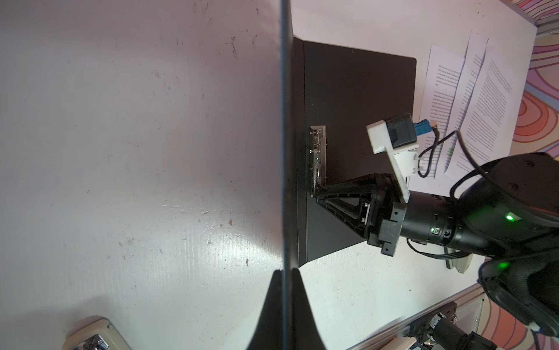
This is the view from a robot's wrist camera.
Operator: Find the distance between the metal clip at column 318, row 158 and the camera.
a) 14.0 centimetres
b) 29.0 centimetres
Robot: b
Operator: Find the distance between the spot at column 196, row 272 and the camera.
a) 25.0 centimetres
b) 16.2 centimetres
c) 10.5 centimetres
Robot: a
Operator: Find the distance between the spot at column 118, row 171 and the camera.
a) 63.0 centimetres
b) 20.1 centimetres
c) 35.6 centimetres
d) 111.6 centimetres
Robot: b
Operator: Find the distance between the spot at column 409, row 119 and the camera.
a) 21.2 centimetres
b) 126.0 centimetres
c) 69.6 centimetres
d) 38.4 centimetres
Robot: a
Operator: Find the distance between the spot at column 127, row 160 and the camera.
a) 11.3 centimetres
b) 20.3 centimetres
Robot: b
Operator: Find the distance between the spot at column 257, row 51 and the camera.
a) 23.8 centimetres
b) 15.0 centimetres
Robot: a
